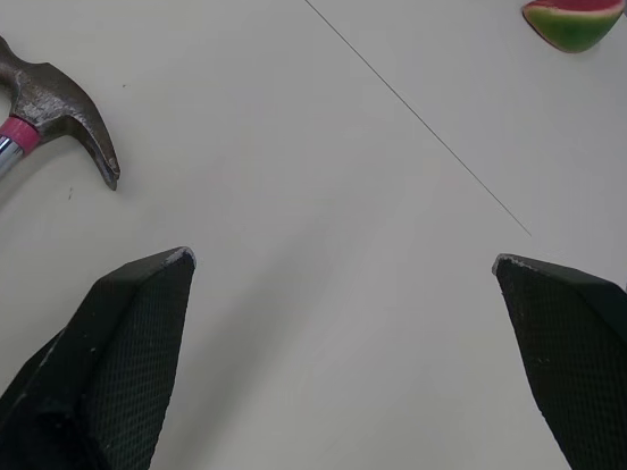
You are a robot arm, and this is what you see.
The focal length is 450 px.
- distance from camera to the point at <356, 285> (inches): 8.7
- depth of the point at <9, 132> (inches): 6.2
- range delta the point at <97, 128> minus the point at <574, 359> (inches): 3.8
- the point at <10, 60> ↔ the point at <574, 359> distance (inches): 7.9
